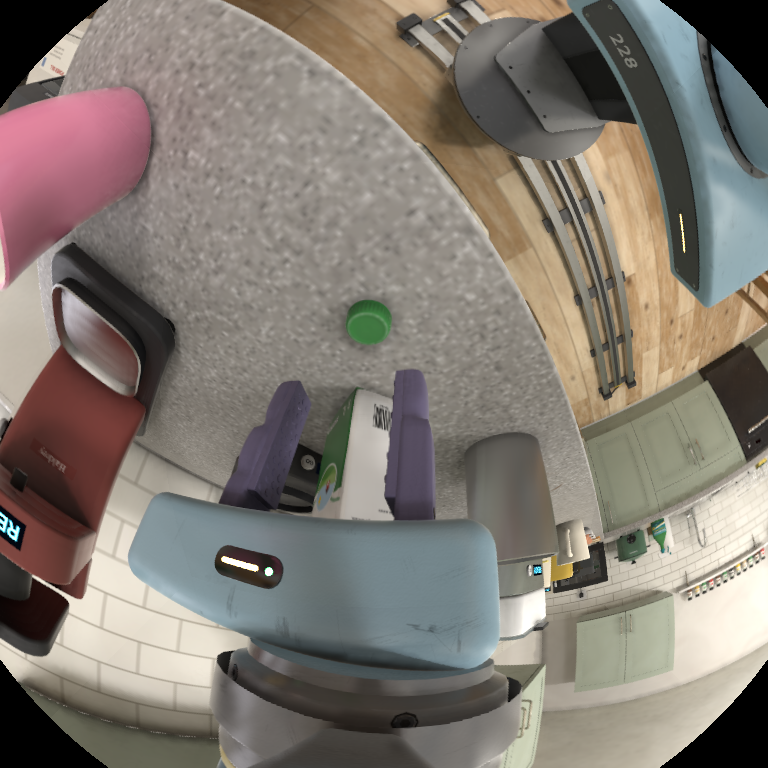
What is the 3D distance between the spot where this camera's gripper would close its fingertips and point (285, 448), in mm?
52

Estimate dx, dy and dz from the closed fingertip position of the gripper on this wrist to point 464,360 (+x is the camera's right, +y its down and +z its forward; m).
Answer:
(0.050, -0.016, 0.071)

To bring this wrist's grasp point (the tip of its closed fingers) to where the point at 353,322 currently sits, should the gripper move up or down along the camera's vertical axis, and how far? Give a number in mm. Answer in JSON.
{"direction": "up", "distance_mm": 35}

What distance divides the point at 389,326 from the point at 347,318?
0.024m

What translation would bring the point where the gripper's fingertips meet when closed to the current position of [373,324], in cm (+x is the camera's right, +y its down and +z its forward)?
(-1.1, -3.4, 3.9)

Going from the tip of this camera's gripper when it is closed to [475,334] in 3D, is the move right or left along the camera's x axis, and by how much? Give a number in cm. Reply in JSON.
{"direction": "right", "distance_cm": 5.2}

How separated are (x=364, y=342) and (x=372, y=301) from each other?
25 millimetres

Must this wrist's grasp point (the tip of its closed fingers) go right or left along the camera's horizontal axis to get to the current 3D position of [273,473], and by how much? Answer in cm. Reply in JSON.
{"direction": "left", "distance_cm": 4.5}

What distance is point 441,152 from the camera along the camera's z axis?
70.7 centimetres

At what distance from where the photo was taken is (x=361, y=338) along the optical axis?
16.7 centimetres

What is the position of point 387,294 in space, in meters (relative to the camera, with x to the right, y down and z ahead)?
(0.002, -0.050, 0.154)

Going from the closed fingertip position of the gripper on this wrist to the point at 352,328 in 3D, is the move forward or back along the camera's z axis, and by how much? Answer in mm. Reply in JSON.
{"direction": "forward", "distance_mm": 42}

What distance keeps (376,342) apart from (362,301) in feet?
0.085

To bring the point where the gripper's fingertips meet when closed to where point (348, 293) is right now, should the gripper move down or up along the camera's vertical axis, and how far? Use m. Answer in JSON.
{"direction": "up", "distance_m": 0.052}

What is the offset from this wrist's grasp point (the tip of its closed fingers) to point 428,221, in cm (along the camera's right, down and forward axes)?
(1.6, -7.8, 0.1)

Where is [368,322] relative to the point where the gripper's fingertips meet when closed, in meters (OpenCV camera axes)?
(-0.014, -0.035, 0.038)

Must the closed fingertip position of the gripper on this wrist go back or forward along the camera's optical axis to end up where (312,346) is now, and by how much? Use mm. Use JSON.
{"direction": "forward", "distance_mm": 70}

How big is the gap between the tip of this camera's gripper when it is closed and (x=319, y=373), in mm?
105

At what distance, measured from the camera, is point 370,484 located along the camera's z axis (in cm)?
17.3

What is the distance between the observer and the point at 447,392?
217 millimetres
